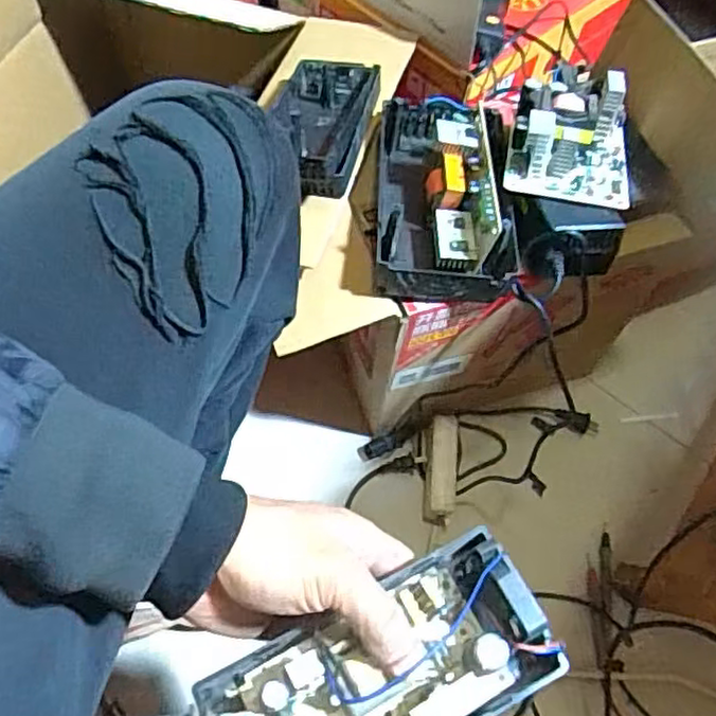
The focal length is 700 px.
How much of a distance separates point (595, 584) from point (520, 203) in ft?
1.46

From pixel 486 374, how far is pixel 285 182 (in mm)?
436

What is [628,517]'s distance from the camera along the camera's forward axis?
828mm

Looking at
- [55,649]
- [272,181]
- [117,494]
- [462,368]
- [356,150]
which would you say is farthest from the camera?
[462,368]

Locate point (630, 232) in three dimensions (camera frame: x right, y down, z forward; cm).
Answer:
(26.6, -12.2, 67.9)

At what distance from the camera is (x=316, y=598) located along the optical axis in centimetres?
32.1

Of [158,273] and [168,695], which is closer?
[158,273]

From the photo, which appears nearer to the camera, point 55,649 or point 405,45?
point 55,649

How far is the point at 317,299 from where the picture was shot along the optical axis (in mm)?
633

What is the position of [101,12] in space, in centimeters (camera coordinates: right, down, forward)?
(-29.0, -39.1, 78.8)

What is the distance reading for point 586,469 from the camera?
2.819 feet

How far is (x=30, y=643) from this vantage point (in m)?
0.33

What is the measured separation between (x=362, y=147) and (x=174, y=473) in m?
0.47

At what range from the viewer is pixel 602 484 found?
33.48 inches

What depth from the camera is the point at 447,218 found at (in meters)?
0.63

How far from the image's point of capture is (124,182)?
1.144 feet

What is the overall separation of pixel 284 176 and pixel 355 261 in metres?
0.26

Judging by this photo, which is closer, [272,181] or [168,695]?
[272,181]

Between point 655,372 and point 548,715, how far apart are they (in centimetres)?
45.5

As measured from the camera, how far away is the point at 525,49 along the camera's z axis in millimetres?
845

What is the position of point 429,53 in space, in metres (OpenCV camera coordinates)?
(0.083, -0.354, 0.810)

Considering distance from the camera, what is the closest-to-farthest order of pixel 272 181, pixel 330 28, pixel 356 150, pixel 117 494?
pixel 117 494 < pixel 272 181 < pixel 356 150 < pixel 330 28

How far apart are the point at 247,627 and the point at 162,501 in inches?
3.72
